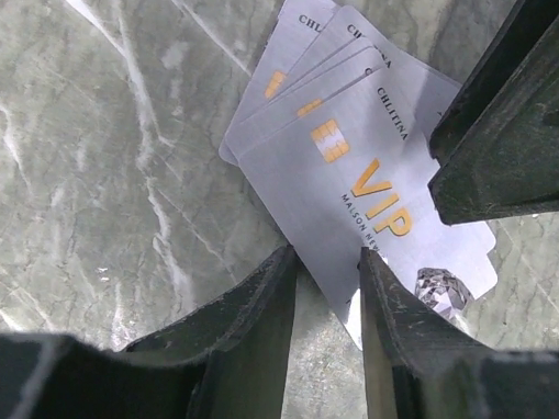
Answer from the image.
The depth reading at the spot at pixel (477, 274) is 164 millimetres.
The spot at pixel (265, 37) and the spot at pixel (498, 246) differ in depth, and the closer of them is the spot at pixel (265, 37).
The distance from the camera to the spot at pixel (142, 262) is 148 millimetres.
